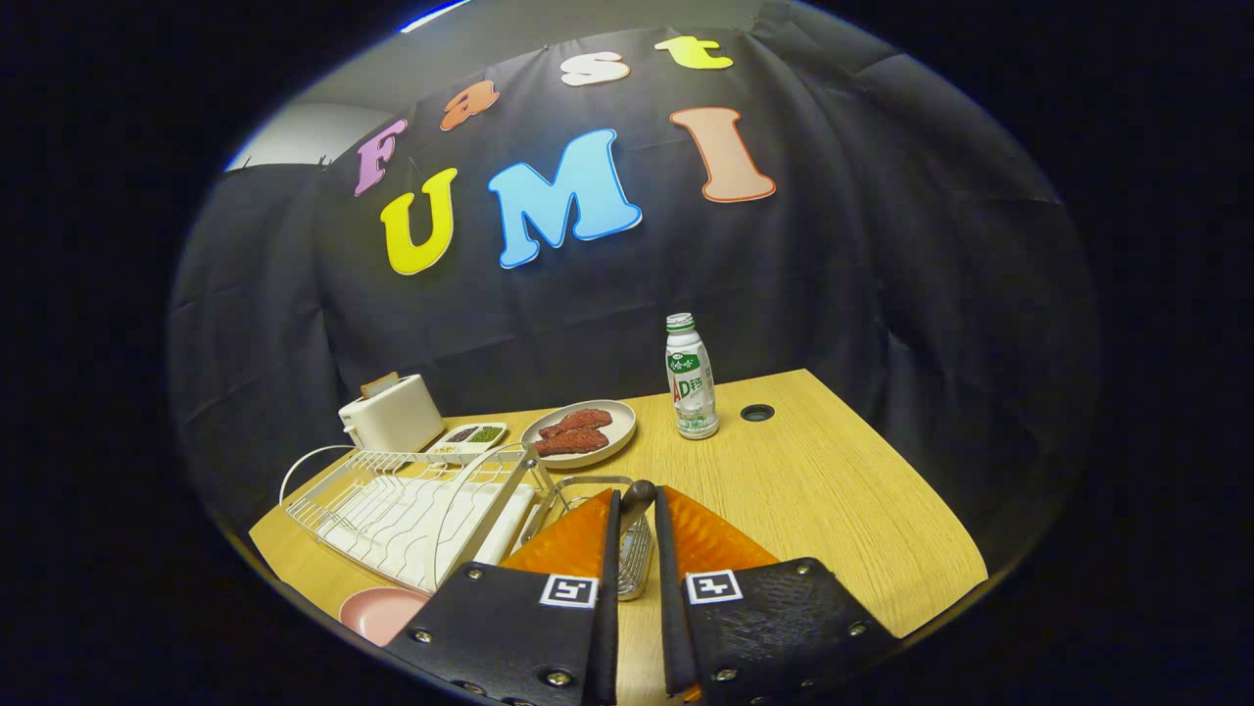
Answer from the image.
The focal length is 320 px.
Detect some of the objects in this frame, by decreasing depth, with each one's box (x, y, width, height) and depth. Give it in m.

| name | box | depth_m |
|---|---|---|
| yellow letter | [380, 168, 78, 108] | 0.663 |
| reddish brown food | [539, 408, 73, 31] | 0.561 |
| blue letter | [488, 128, 155, 141] | 0.559 |
| white toaster | [339, 375, 106, 77] | 0.533 |
| orange letter | [670, 107, 106, 95] | 0.522 |
| white plate | [520, 400, 116, 69] | 0.518 |
| reddish brown food | [536, 428, 72, 29] | 0.487 |
| white green bottle | [665, 313, 54, 126] | 0.419 |

